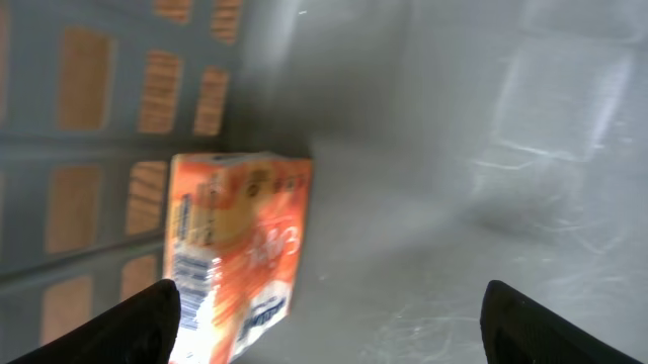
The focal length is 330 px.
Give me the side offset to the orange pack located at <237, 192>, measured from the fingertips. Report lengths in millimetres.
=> Left: 28 millimetres.
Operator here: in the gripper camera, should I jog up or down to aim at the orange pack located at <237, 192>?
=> Up.
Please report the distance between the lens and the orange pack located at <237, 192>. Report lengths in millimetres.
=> About 108 millimetres.
